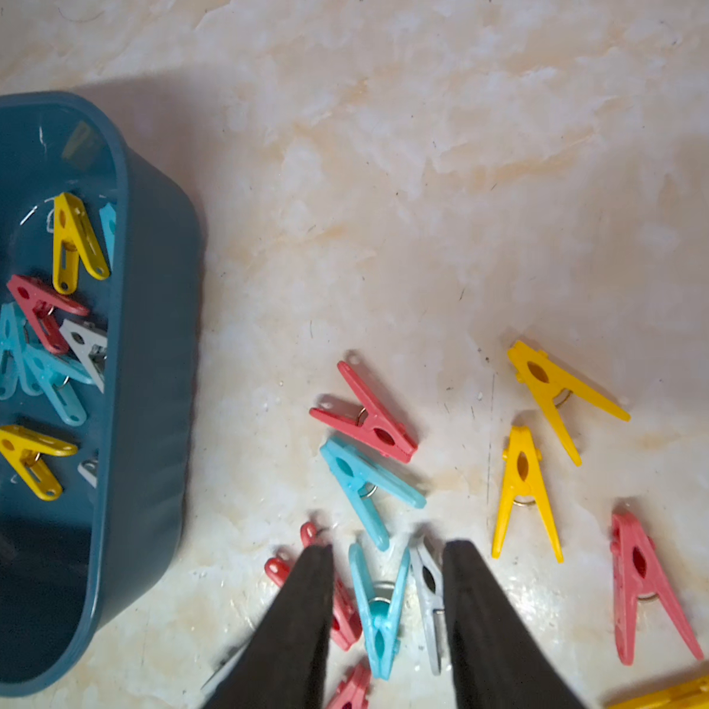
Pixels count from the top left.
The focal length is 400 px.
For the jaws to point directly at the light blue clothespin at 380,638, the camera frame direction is down.
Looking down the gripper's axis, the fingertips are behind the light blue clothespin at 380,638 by 5 centimetres.
